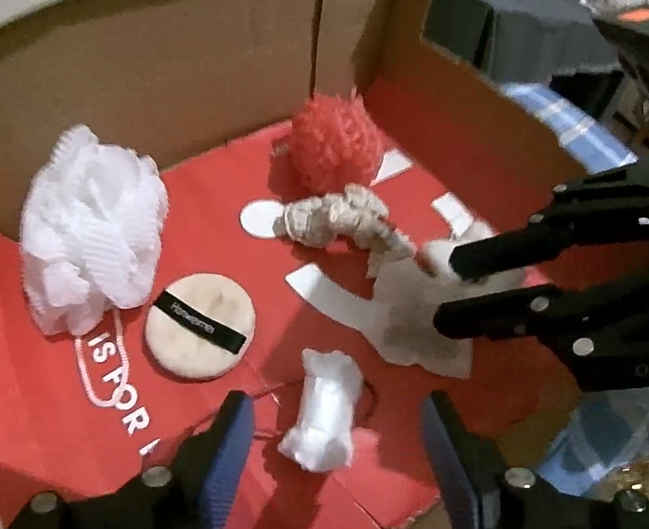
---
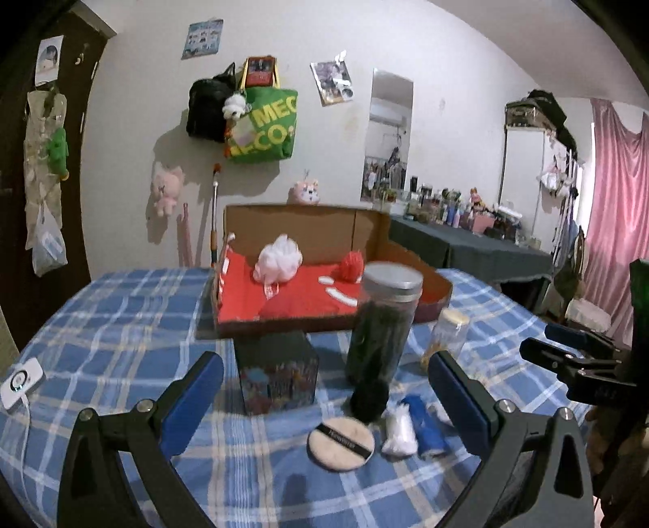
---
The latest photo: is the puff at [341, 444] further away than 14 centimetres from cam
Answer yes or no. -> yes
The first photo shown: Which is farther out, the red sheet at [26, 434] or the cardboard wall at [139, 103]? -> the cardboard wall
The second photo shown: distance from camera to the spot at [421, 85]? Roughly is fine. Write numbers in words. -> one hundred sixteen centimetres
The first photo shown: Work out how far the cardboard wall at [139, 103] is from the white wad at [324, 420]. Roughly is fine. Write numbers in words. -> twenty centimetres
